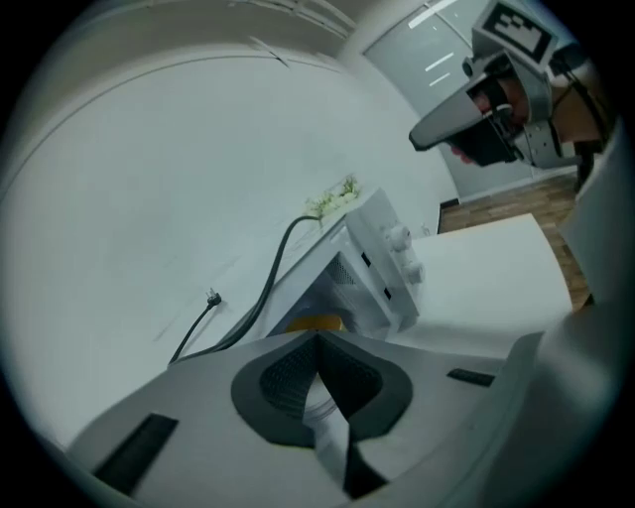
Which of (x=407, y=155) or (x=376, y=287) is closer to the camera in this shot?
(x=376, y=287)

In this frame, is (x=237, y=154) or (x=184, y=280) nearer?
(x=184, y=280)

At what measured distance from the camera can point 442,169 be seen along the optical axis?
157.5cm

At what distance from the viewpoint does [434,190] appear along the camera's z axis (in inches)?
69.57

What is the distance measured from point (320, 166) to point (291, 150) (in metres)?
0.151

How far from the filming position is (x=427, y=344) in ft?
0.682

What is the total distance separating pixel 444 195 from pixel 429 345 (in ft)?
8.303

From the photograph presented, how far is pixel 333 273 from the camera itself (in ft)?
0.788

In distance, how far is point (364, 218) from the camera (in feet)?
0.615

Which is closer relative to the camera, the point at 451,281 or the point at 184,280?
the point at 451,281

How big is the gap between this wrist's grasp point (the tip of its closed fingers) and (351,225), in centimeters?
13.3

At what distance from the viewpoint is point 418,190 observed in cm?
128.6

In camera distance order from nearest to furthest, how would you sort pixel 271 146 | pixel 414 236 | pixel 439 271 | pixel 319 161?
pixel 439 271 → pixel 271 146 → pixel 319 161 → pixel 414 236

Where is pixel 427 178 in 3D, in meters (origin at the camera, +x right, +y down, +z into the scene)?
(1.449, -1.016, 1.615)

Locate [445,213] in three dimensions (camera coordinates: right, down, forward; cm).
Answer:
(180.6, -57.1, 170.8)

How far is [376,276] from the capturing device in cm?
23.0

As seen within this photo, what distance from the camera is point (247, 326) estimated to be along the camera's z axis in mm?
110

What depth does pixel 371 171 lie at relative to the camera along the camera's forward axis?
2.791 feet

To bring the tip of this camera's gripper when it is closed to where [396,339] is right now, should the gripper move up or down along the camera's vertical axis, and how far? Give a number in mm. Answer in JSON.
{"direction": "down", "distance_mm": 118}

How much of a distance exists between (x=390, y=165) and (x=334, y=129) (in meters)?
0.561

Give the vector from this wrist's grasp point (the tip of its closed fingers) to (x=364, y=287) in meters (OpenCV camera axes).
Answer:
(0.062, -0.003, 0.108)

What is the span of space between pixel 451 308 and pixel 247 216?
0.572 metres

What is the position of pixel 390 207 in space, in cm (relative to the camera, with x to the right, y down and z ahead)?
(11.6, -7.5, 22.2)

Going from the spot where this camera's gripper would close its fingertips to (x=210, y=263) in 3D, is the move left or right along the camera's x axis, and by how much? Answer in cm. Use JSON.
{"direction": "left", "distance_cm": 30.9}

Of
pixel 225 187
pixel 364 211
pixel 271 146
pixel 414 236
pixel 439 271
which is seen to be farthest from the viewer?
pixel 414 236

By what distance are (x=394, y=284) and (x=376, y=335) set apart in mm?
107

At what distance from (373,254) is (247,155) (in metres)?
0.557
